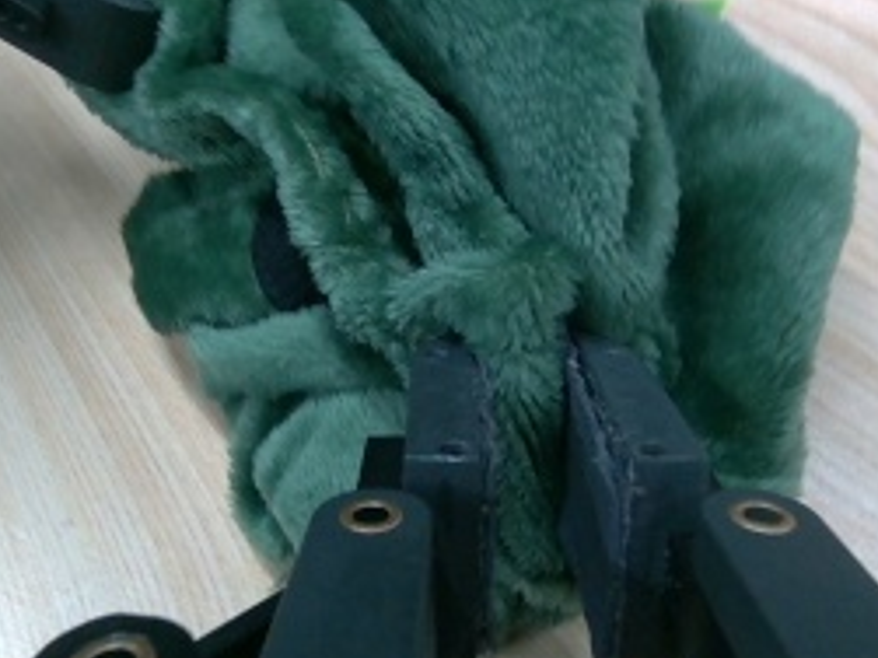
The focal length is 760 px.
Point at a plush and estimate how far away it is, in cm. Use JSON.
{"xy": [498, 159], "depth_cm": 10.3}
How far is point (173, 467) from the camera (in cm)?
16.6
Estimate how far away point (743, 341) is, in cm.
10.1
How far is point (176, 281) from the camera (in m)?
0.15
